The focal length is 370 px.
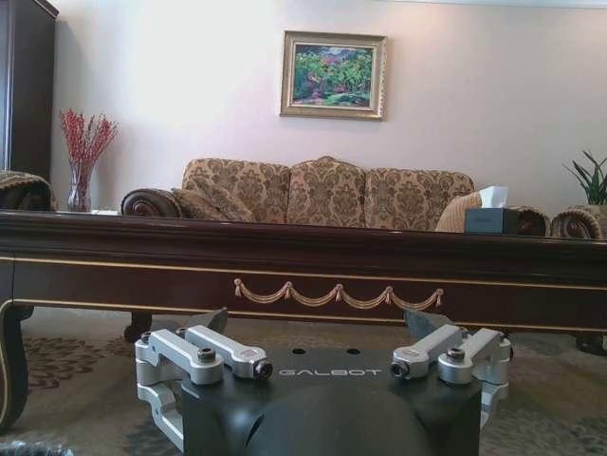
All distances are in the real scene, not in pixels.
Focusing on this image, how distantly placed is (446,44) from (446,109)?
20.10 inches

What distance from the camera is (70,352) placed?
134.1cm

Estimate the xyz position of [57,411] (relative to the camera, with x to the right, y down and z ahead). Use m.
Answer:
(-0.621, 0.466, 0.945)

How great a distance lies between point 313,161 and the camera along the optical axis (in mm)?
2695

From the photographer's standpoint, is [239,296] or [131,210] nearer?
[239,296]

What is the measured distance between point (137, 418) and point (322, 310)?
0.566 meters

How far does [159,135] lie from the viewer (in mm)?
2887

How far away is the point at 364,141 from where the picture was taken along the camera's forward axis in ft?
9.406

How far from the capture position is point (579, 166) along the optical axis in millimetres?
2632

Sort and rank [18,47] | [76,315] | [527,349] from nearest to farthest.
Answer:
[527,349], [76,315], [18,47]

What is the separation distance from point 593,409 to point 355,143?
2.185 m

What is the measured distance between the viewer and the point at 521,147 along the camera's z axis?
2833 mm

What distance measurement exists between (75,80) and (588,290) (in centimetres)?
342.3

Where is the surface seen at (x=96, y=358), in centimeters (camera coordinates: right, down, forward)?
(-71.9, 45.4, 130.4)

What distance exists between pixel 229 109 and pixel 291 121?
0.494 m

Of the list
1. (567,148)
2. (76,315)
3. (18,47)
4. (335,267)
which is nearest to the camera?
(335,267)

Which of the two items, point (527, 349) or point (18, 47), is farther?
point (18, 47)

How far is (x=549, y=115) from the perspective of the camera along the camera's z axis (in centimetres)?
283.3

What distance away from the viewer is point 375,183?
8.428 feet

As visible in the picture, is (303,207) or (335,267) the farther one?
(303,207)

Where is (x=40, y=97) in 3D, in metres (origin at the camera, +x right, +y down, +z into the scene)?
(-1.922, -0.987, 2.730)

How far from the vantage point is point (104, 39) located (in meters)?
2.877

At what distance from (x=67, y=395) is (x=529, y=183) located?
312.0 centimetres
